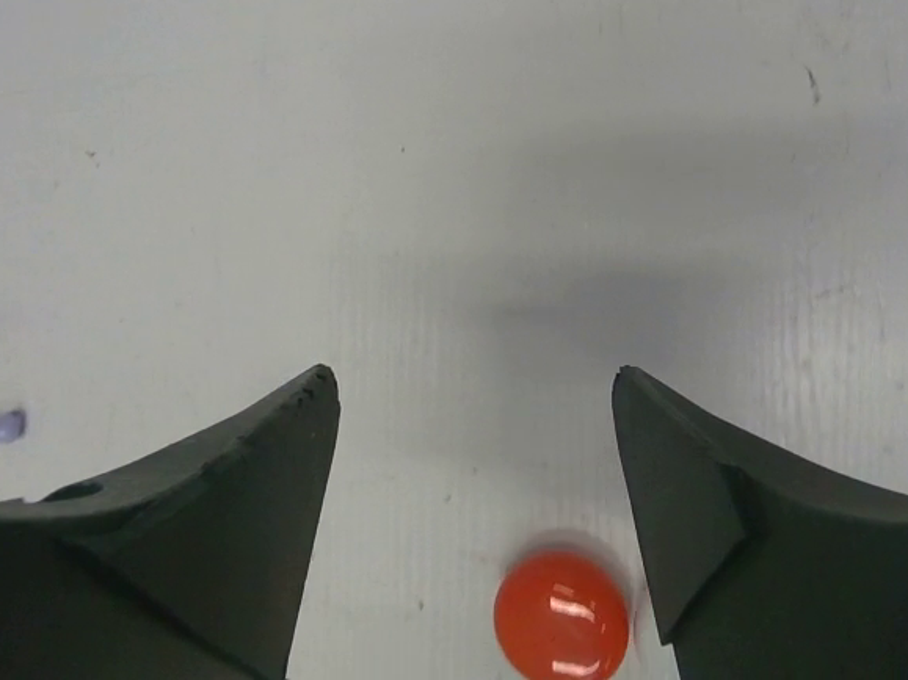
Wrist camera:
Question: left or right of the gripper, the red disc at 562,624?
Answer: right

